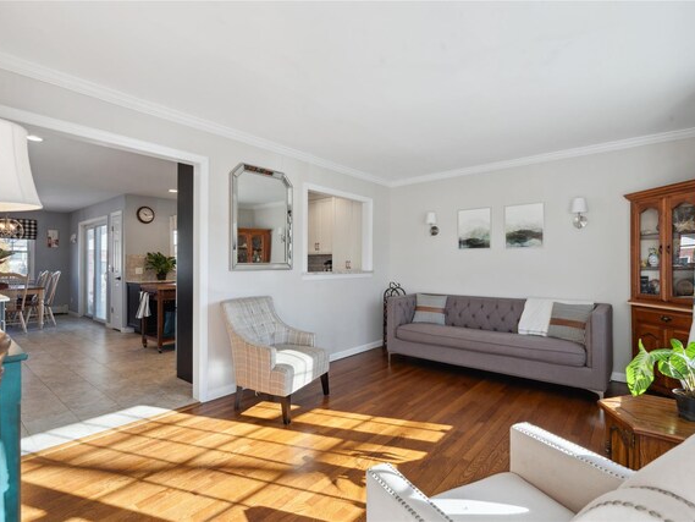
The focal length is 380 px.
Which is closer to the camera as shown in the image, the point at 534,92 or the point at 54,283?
the point at 534,92

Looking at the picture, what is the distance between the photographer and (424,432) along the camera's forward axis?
2.77 metres

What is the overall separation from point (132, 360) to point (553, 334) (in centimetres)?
481

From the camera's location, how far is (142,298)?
5.13 meters

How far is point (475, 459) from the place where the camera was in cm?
240

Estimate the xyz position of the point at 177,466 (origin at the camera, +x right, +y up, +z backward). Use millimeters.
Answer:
(-1031, -1245, -2238)

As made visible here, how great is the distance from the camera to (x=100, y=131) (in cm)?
263

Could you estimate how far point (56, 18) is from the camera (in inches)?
74.2

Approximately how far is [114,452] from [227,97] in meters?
2.59

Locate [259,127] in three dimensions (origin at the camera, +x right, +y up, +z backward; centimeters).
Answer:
(-82, 123, -345)

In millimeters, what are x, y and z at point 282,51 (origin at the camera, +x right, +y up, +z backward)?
(-386, 1242, -2217)

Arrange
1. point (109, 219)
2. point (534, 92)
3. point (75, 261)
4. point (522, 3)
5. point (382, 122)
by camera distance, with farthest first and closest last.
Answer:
1. point (75, 261)
2. point (109, 219)
3. point (382, 122)
4. point (534, 92)
5. point (522, 3)

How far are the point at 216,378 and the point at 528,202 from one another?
3.95 metres

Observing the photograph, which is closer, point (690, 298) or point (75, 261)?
point (690, 298)

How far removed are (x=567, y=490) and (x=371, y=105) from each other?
8.89ft

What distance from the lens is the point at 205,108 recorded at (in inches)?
118

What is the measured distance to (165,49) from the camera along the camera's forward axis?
2172mm

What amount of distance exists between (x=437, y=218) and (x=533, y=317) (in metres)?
1.82

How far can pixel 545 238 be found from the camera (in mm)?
4434

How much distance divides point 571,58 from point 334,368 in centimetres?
355

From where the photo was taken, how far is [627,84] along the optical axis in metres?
2.74

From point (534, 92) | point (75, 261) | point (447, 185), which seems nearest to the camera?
point (534, 92)

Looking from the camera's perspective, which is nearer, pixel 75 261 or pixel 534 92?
pixel 534 92
